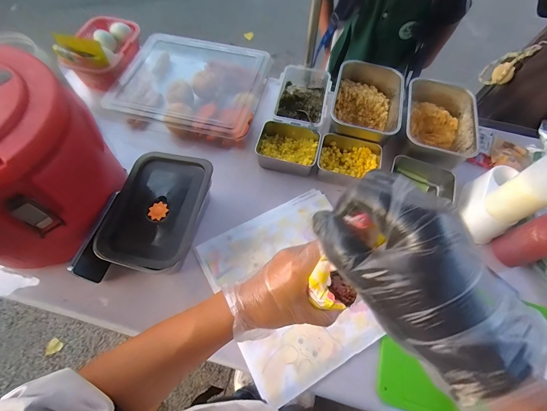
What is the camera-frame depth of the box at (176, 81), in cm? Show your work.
Edge pixels: (123, 73), (260, 98)
Real size across the line of sight ≈ 34.5 cm
Size in pixels = sqrt((260 - 123)^2 + (98 - 73)^2) = 139 px
Focal length ≈ 280 px
Depth = focal length * real size / size in pixels = 280 * 34.5 / 139 = 69.5 cm
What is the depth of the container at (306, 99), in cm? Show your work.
Edge pixels: (310, 68), (297, 125)
Real size across the line of sight ≈ 15.0 cm
Size in pixels = sqrt((310 - 297)^2 + (125 - 68)^2) = 58 px
Depth = focal length * real size / size in pixels = 280 * 15.0 / 58 = 72.4 cm
